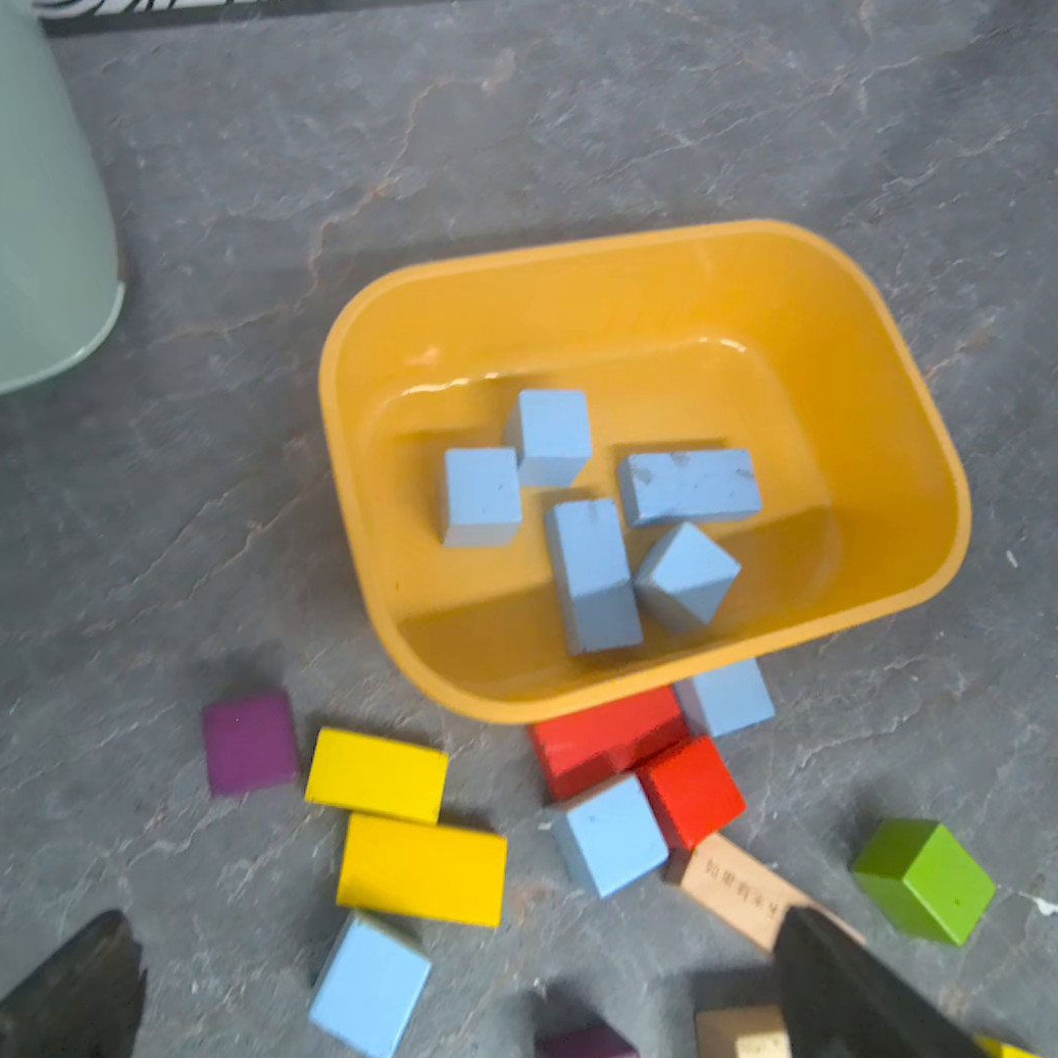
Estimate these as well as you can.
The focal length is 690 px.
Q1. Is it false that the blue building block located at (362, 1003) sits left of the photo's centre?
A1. no

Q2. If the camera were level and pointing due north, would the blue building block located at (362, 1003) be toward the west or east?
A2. west

